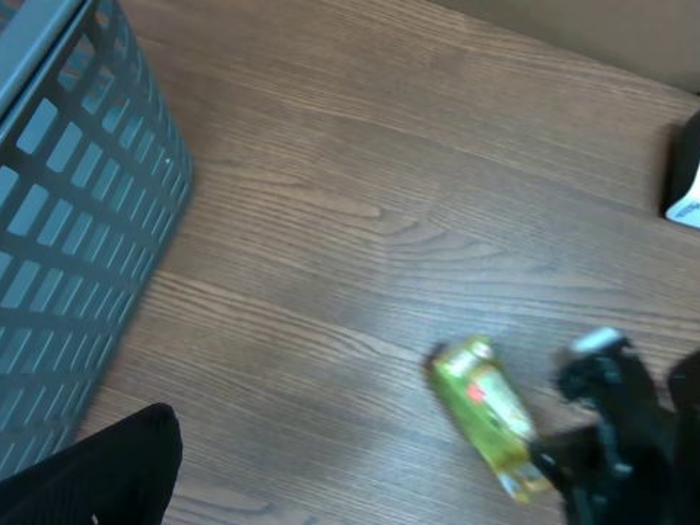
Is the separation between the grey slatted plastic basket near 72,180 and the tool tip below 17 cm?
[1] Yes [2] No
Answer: [2]
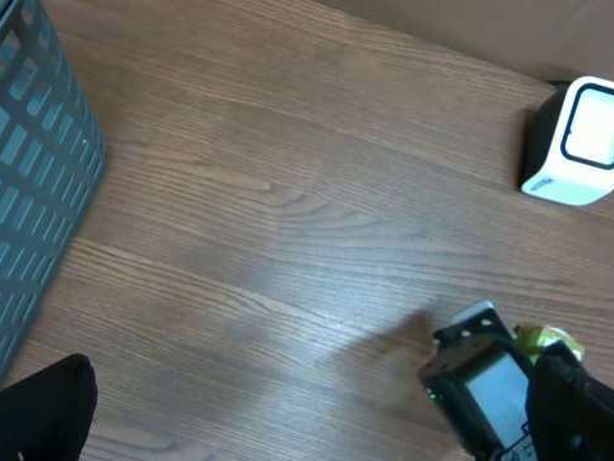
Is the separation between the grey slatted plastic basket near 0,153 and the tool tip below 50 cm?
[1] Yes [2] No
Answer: [1]
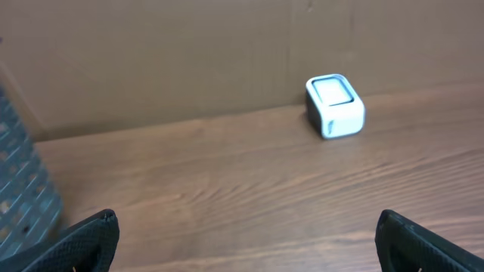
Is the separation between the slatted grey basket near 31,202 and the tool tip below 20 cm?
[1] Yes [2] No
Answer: [2]
